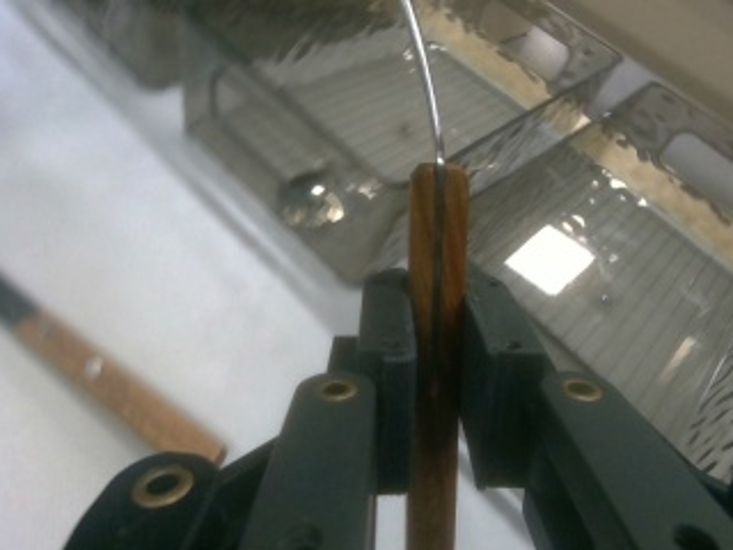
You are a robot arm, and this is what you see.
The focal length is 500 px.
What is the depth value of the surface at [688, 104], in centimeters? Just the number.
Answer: 33.5
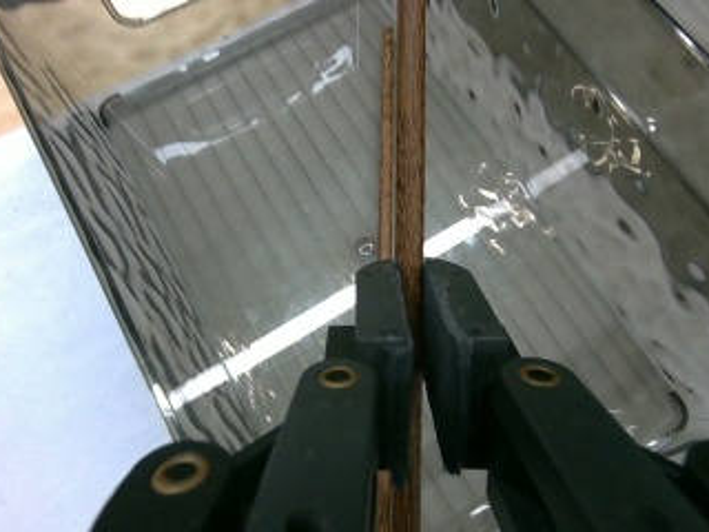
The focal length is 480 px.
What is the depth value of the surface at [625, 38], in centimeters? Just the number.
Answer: 15.2
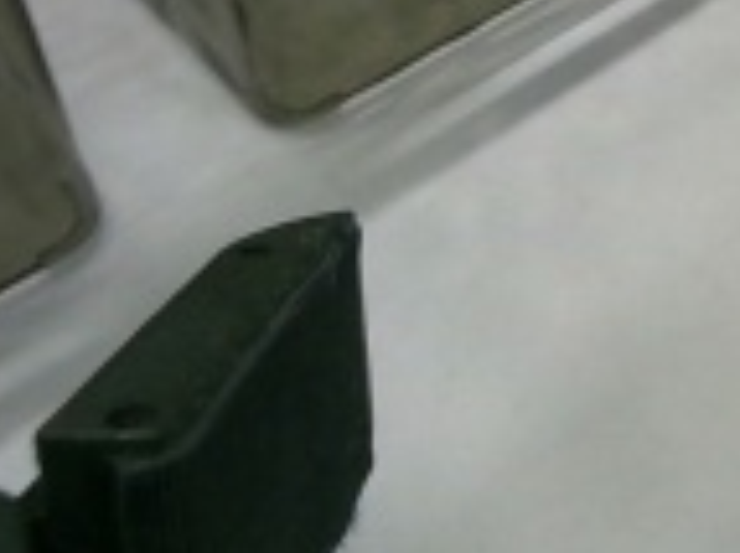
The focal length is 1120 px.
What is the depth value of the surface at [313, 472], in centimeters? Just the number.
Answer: 9.2
